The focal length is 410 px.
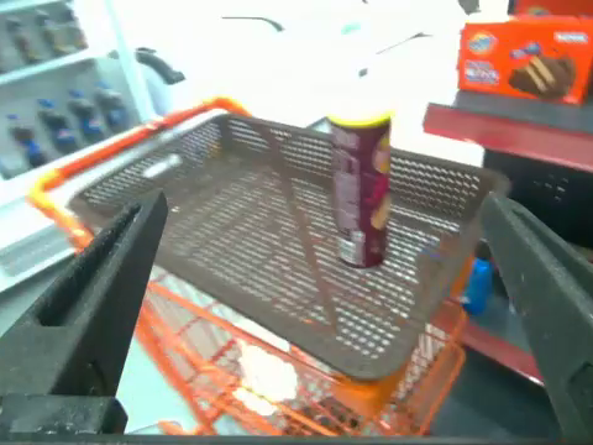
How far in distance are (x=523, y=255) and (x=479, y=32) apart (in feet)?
1.92

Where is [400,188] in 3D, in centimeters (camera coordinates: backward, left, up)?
(-61.3, -15.4, 5.0)

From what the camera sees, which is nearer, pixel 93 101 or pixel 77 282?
pixel 77 282

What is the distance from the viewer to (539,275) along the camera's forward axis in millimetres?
98

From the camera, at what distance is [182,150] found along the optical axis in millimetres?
759

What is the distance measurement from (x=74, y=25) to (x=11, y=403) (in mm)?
1887

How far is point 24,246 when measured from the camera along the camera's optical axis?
1.51 m

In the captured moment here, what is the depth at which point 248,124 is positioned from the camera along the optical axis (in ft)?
2.47

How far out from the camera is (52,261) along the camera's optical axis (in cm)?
157.6

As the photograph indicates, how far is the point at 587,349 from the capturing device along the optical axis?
0.08m

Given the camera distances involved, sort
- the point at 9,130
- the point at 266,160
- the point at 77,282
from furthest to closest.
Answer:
the point at 9,130 → the point at 266,160 → the point at 77,282

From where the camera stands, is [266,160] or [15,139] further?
[15,139]

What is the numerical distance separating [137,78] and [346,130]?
1.49m

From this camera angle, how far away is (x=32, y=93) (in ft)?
4.98

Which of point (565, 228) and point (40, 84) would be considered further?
point (40, 84)

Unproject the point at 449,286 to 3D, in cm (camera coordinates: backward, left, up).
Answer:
(-41.0, -15.2, -6.4)

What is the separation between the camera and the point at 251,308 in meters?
0.42

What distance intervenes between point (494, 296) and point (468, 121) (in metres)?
0.38

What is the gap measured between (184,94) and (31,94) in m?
0.57

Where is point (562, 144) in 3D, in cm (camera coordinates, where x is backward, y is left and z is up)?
(-51.4, -33.0, 9.7)

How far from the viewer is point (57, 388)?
6.8 cm

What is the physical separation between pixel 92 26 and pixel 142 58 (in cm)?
21.2

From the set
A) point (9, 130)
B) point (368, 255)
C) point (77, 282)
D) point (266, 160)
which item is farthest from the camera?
point (9, 130)
